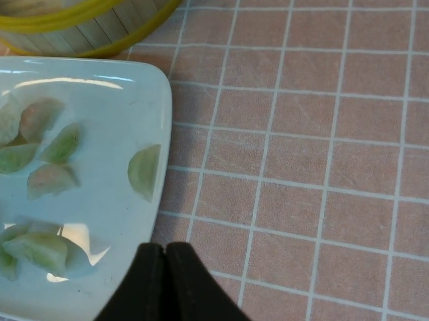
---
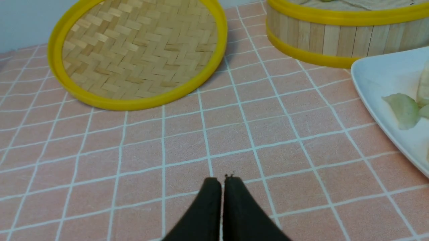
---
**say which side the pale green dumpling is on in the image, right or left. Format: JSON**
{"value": "right"}

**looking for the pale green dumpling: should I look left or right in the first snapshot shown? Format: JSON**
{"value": "left"}

